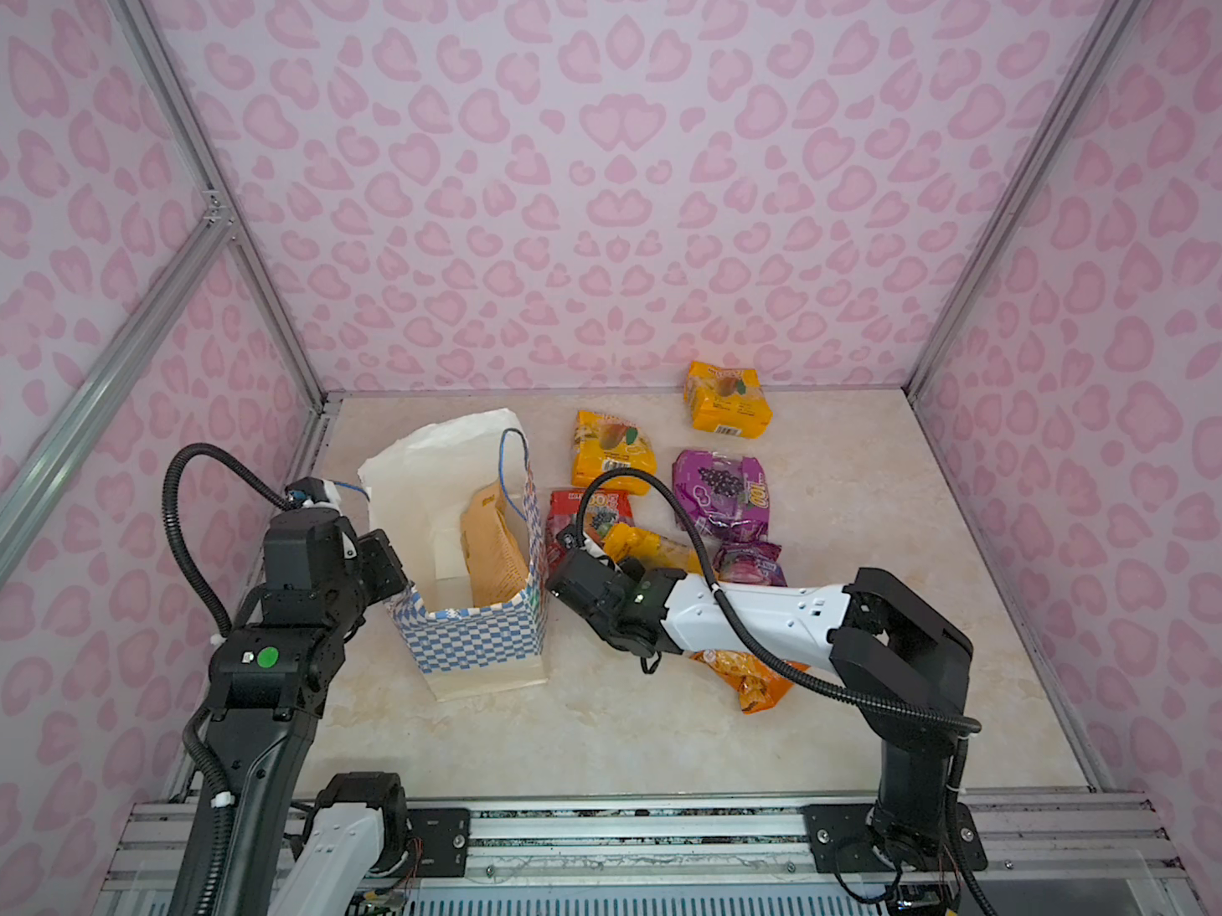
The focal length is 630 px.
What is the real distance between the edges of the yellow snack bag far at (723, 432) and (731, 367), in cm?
14.2
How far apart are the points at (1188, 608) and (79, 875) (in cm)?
130.5
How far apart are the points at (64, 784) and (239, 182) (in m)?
0.799
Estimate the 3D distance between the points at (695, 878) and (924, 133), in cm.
103.0
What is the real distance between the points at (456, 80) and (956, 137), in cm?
71.2
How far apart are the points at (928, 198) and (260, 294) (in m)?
1.078
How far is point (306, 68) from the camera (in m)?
0.822
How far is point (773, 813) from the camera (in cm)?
77.9
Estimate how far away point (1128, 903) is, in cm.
72.0
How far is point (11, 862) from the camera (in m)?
0.614
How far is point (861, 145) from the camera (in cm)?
91.2
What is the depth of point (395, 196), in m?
0.956
